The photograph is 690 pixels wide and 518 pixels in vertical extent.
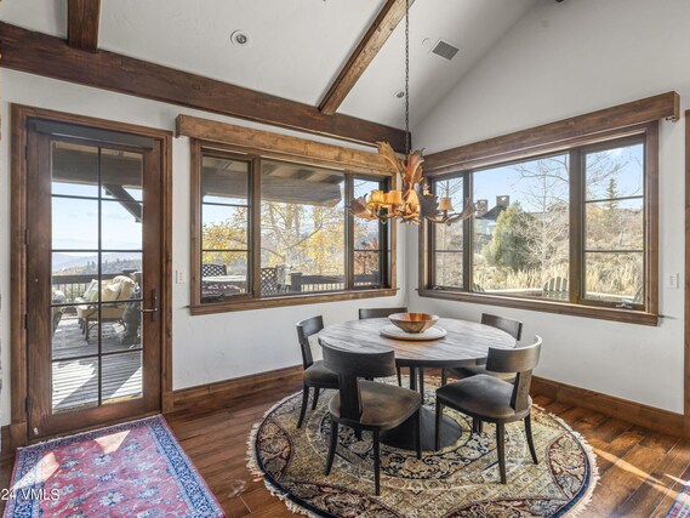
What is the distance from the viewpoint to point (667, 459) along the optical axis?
254 cm

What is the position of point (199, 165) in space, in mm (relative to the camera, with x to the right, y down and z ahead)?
(-1342, -865, 3610)

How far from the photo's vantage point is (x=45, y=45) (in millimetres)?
2965

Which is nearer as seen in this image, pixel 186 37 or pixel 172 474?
pixel 172 474

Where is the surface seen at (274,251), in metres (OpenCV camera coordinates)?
(-0.76, -0.08, 4.20)

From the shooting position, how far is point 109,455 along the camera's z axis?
9.01 ft

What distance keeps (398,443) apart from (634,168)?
298 centimetres

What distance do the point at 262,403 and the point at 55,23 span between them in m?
3.46

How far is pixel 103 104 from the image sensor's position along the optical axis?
126 inches

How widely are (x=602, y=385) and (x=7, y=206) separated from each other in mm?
4933

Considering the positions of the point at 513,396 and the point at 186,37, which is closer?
the point at 513,396

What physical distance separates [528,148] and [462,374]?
232 cm

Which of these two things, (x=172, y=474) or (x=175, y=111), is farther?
(x=175, y=111)

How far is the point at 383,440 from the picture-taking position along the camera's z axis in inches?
109

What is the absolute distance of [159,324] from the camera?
136 inches

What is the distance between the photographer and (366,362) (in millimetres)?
2149

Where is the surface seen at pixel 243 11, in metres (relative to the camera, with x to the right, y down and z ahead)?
(-0.83, -2.03, 3.19)

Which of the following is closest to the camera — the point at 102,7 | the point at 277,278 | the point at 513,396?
the point at 513,396

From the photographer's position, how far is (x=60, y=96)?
3041 mm

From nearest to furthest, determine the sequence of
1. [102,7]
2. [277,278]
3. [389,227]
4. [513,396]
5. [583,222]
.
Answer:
1. [513,396]
2. [102,7]
3. [583,222]
4. [277,278]
5. [389,227]

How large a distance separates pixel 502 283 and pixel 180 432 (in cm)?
343

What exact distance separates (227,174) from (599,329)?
3781 mm

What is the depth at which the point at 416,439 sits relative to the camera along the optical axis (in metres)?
2.55
